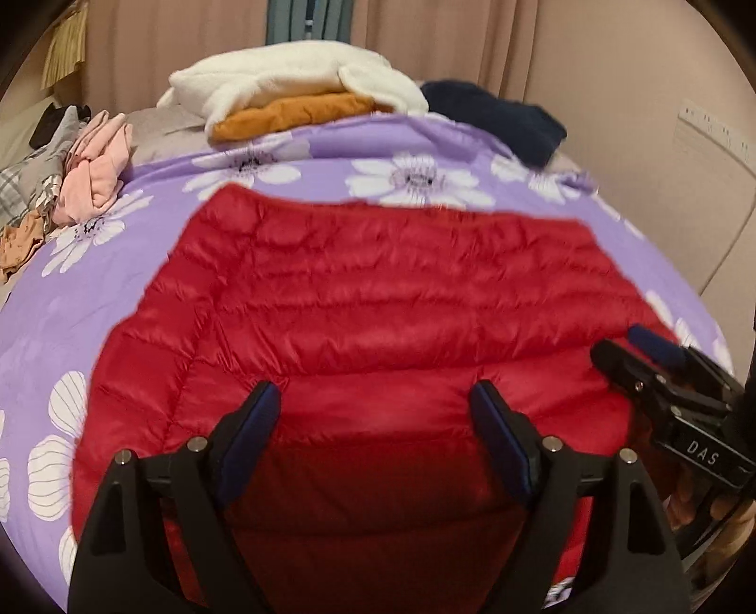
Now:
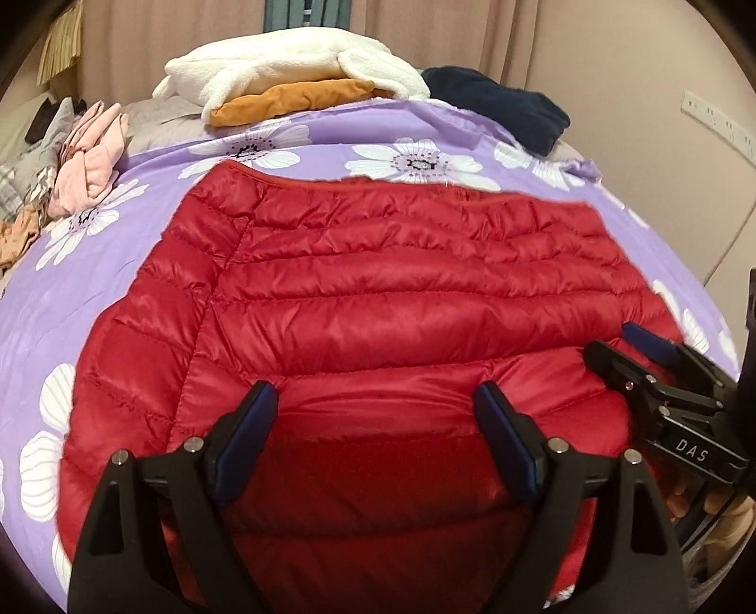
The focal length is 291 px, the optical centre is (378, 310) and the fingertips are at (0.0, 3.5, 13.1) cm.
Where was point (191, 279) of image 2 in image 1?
[195, 294]
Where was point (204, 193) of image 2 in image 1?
[208, 216]
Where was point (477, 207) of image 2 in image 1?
[467, 229]
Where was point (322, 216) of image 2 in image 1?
[320, 239]
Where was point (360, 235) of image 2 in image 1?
[355, 256]
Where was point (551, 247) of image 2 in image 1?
[540, 262]
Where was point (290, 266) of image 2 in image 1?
[291, 281]
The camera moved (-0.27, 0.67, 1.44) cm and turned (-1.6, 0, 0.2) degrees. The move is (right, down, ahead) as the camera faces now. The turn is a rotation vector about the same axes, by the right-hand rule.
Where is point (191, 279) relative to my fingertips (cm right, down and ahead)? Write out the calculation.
Same point in image 1: (195, 294)
Lens distortion: too large to triangulate
Depth ≈ 12.7 cm
Right of the camera ≈ -9.7 cm
Down from the camera ≈ -1.6 cm
Offset = (right, down, depth) − fingertips = (-9.7, -1.6, 12.7) − (0.0, 3.5, 13.1) = (-9.7, -5.1, -0.4) cm
Between the fingers? no
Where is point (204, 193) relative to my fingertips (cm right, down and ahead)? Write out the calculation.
Same point in image 1: (208, 216)
Lens distortion: too large to triangulate
Depth ≈ 15.5 cm
Right of the camera ≈ -11.5 cm
Down from the camera ≈ -7.7 cm
Offset = (right, down, depth) − fingertips = (-11.5, -7.7, 15.5) − (0.0, 3.5, 13.1) = (-11.5, -11.2, 2.4) cm
Between the fingers? no
